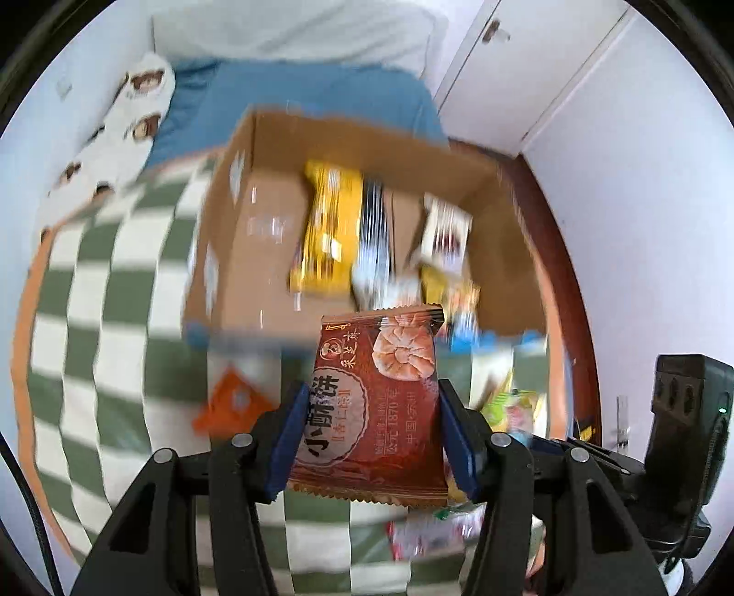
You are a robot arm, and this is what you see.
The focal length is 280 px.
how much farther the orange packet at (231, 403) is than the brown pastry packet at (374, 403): 12 cm
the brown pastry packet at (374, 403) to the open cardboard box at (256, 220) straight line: 27 cm
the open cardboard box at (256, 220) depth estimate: 30 cm
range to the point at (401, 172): 34 cm
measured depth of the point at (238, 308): 26 cm
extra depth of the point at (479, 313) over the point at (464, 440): 29 cm
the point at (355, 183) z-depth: 32 cm
